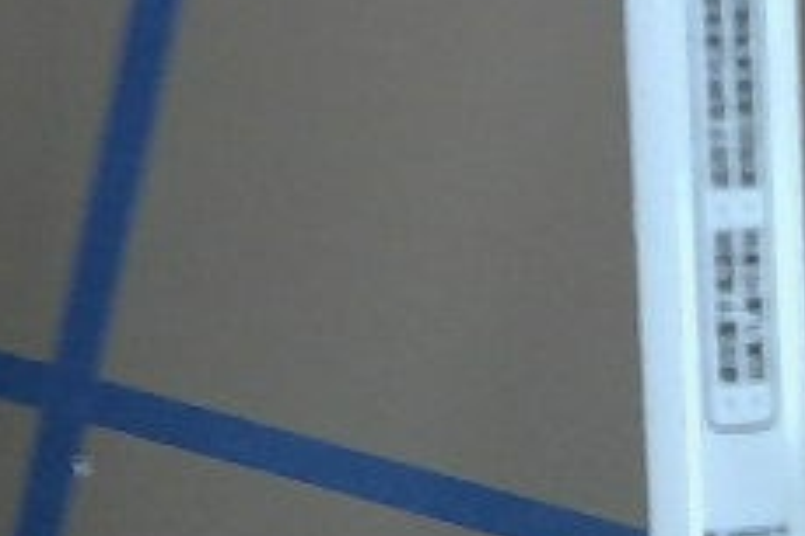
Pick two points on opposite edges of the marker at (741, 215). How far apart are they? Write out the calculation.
Actual size ≈ 1.4 cm
Endpoints: (635, 219), (803, 213)
Apparent size = √((803 - 635)² + (219 - 213)²) = 168 px
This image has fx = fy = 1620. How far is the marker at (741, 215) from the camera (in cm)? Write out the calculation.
Depth = focal length · actual size / apparent size = 1620 · 1.4 / 168 = 13.5 cm
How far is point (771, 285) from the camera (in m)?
0.130
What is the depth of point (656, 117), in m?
0.130
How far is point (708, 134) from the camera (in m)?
0.129
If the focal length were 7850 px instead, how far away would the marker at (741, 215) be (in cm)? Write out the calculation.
Depth = focal length · actual size / apparent size = 7850 · 1.4 / 168 = 65.4 cm
